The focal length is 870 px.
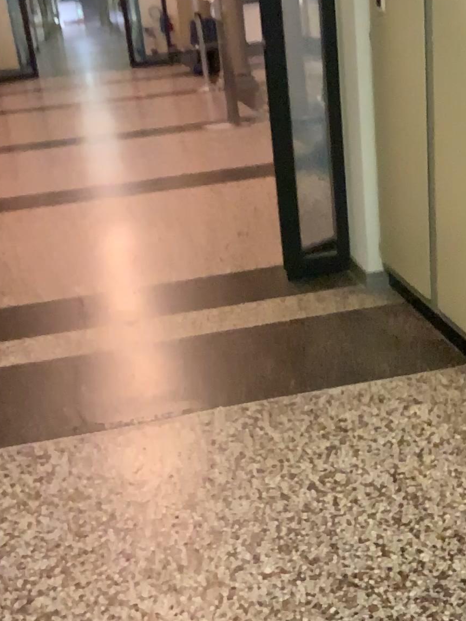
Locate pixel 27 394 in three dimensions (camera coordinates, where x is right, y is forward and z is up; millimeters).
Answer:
(-787, 3362, -322)

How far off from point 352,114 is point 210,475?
1973mm

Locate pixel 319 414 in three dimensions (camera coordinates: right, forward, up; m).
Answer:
(0.30, 2.97, -0.36)

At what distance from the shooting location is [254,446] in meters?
2.82

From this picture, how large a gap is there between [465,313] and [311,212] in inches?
55.5

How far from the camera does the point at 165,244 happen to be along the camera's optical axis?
4930 millimetres

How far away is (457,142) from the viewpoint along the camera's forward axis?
2.96 metres

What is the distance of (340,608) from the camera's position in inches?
81.6

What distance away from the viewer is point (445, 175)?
10.2 ft

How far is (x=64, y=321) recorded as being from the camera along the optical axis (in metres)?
4.06

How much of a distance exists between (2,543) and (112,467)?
45 centimetres

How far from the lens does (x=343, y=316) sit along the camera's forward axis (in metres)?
3.74

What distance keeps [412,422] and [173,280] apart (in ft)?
6.14

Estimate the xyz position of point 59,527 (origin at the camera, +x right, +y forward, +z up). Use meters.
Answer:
(-0.50, 2.53, -0.63)

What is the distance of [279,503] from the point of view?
8.24ft

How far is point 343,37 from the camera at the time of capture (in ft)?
12.4
